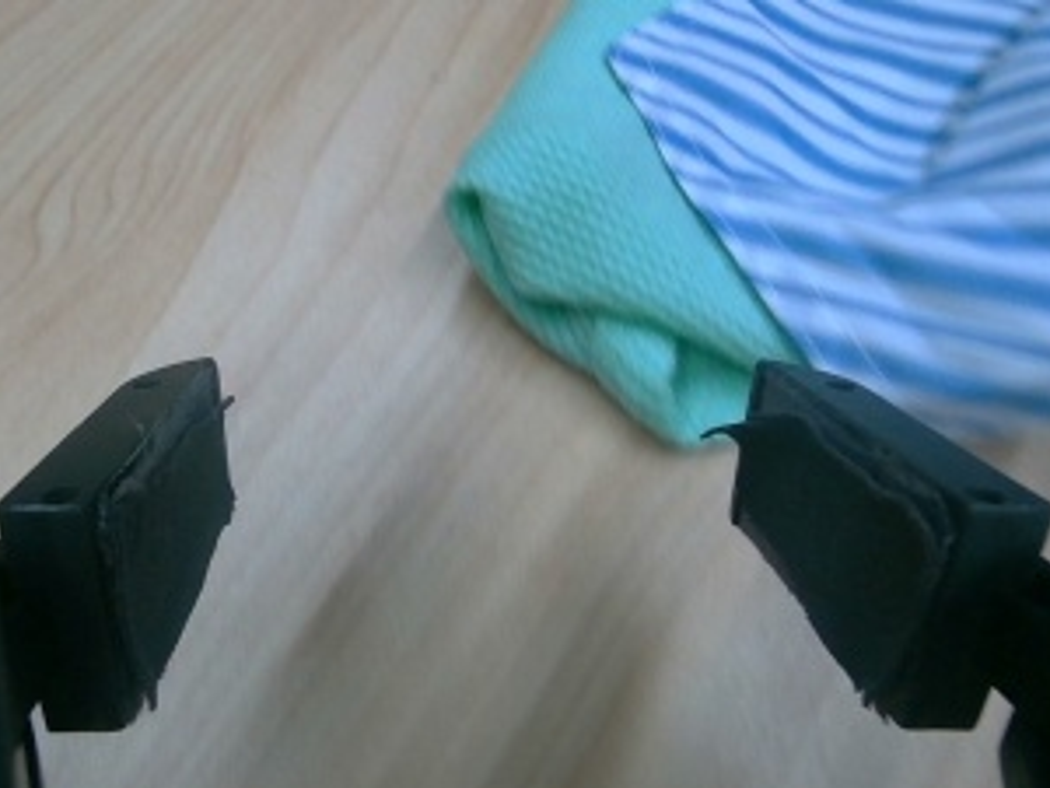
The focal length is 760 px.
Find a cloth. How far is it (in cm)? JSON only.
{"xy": [596, 253], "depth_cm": 13.0}
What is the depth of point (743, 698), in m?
0.117
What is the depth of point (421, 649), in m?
0.121
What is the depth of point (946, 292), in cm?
12.3
